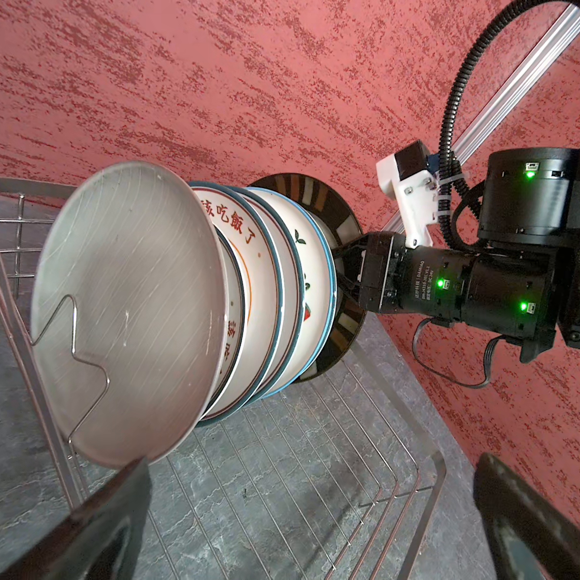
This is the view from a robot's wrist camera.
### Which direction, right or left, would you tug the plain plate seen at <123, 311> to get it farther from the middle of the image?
left

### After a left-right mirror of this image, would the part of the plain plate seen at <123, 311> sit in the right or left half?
right

